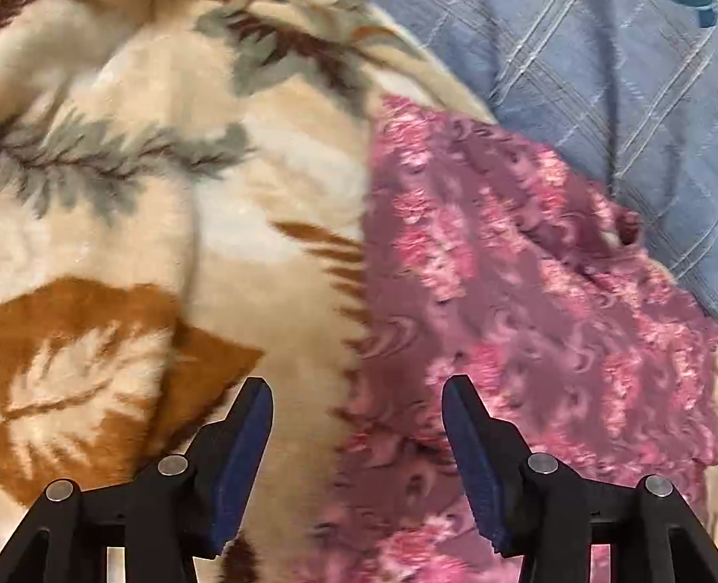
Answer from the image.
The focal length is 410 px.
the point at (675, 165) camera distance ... 0.352m
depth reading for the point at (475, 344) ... 0.200m
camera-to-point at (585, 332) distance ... 0.248m
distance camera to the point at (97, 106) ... 0.191m
